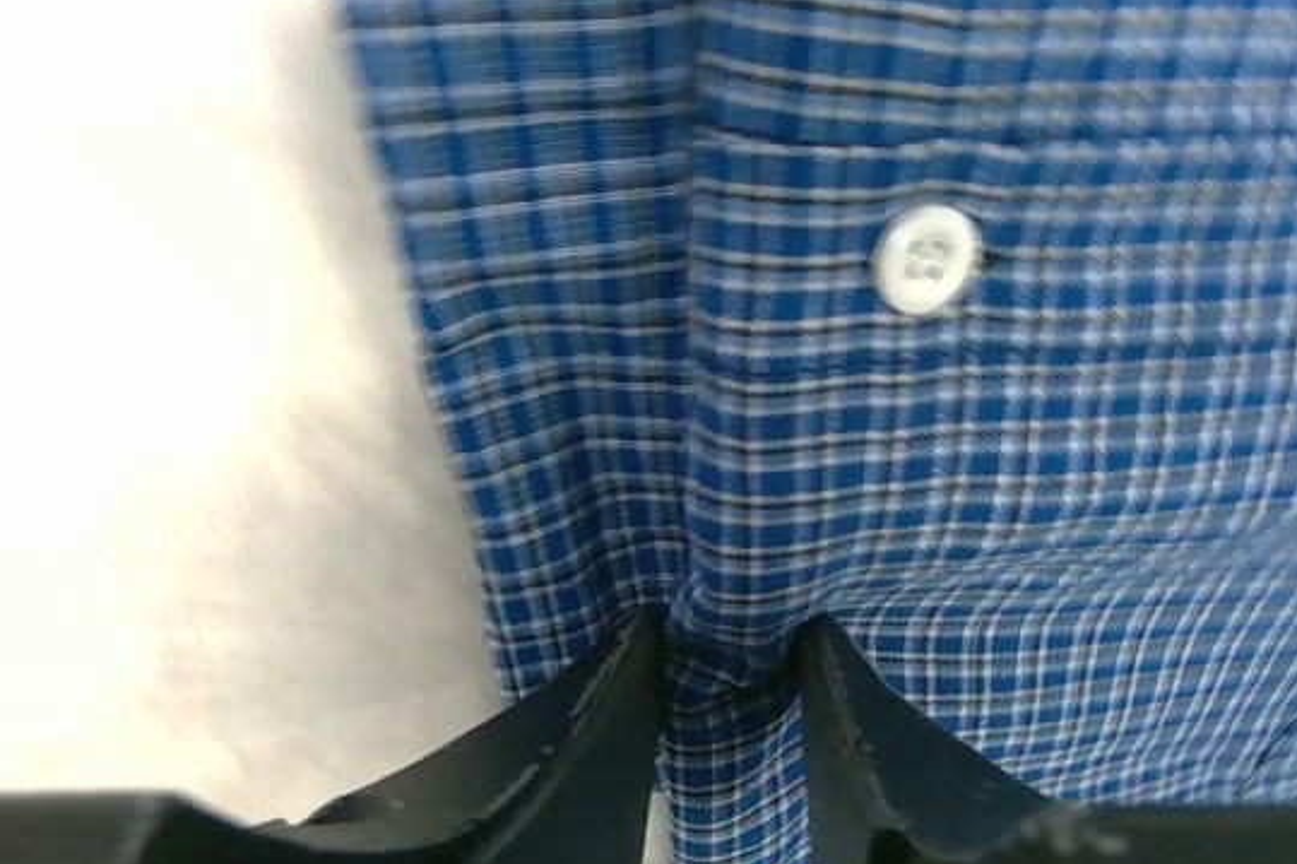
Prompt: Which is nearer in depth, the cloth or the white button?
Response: The white button

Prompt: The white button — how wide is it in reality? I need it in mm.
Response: 16 mm

